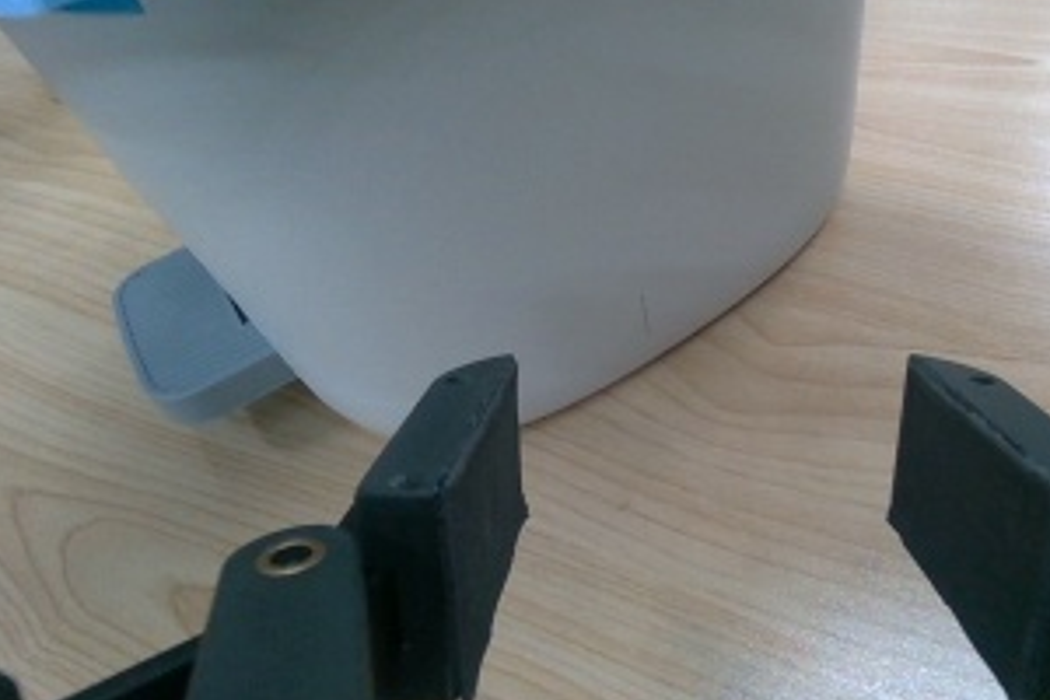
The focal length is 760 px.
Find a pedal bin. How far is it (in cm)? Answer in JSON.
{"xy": [481, 162], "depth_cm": 13.8}
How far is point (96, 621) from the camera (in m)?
0.18
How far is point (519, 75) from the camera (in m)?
0.13
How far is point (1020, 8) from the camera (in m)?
0.30
